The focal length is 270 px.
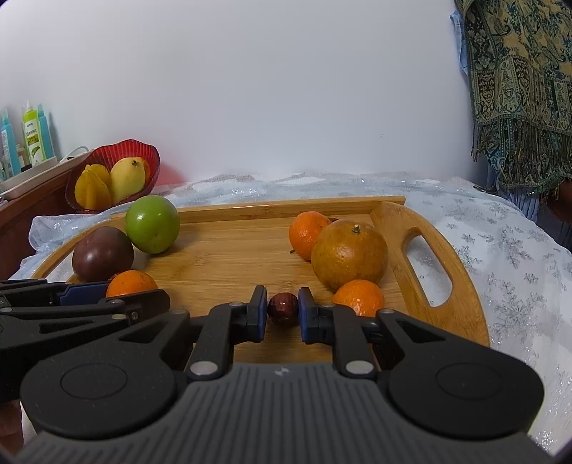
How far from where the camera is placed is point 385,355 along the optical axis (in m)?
0.075

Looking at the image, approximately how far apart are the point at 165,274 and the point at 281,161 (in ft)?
1.369

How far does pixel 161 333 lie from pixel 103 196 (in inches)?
17.13

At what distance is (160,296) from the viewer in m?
0.157

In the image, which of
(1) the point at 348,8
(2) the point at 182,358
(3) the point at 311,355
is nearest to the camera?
(2) the point at 182,358

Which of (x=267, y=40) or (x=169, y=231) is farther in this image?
(x=267, y=40)

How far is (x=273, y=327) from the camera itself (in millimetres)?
153

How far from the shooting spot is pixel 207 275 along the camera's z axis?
21.6 centimetres

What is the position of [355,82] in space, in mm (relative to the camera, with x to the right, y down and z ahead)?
(150, -305, 483)

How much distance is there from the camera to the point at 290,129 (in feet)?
1.781

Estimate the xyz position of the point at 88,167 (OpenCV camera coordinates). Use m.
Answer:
(-0.329, -0.101, 0.350)

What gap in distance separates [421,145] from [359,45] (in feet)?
0.863

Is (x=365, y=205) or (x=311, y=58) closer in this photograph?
(x=365, y=205)

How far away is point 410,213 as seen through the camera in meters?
0.217

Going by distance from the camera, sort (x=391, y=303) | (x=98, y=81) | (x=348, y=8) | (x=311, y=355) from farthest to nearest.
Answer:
(x=98, y=81), (x=348, y=8), (x=391, y=303), (x=311, y=355)

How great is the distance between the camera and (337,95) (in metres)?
0.500

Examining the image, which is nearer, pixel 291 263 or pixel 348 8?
pixel 291 263

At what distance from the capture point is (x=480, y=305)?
11.3 centimetres

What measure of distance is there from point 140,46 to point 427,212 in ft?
2.241

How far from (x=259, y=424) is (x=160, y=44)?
0.679 meters

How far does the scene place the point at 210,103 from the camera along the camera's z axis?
52.4 cm

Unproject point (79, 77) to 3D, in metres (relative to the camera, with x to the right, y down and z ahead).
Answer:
(-0.564, -0.415, 0.478)

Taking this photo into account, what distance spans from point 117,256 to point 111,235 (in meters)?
0.022
